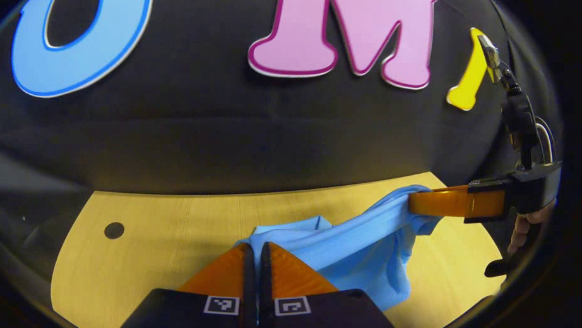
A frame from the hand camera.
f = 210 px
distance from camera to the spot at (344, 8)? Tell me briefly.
About 179mm.

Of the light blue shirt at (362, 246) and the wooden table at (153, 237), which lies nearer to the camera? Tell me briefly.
The light blue shirt sits closer.

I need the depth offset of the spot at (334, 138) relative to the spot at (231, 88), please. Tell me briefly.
About 119mm further away.

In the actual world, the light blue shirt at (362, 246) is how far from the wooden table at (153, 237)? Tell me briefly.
Estimated: 378mm.

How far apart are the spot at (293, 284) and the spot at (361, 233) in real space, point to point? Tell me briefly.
They're about 113mm apart.

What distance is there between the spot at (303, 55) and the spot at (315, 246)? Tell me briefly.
My estimate is 236mm.

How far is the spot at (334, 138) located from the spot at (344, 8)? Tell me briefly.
242mm

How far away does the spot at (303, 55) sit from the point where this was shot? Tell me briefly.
Around 220mm.

